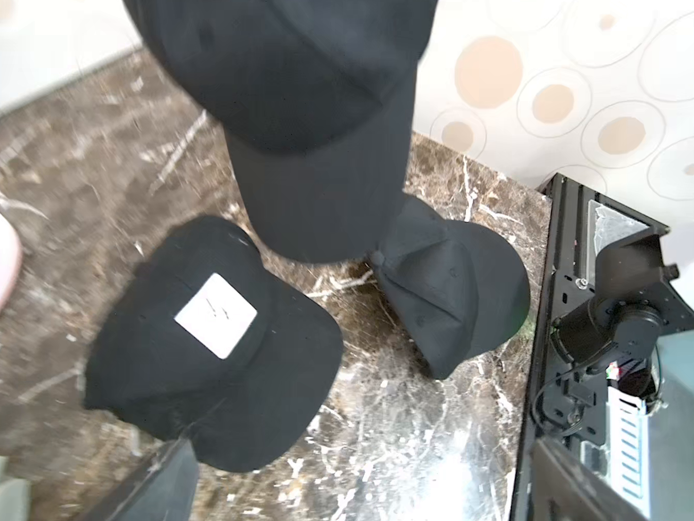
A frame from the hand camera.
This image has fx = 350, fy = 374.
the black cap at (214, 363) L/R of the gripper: Left
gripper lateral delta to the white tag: Left: 0.12 meters
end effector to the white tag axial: 0.18 meters
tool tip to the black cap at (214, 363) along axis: 0.15 meters
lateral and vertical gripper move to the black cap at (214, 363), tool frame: Left: 0.12 meters / down: 0.11 meters
